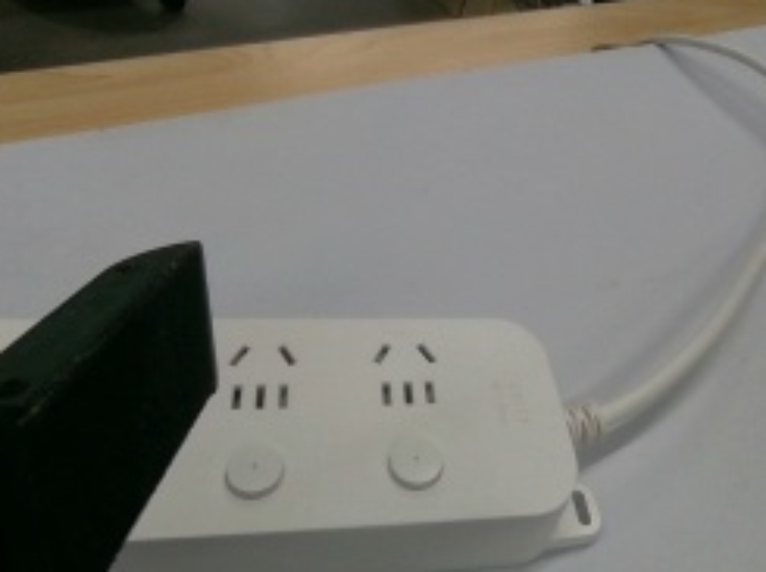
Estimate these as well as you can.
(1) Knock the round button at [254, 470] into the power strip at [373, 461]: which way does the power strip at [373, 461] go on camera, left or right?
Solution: right
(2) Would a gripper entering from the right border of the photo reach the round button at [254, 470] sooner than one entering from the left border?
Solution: no
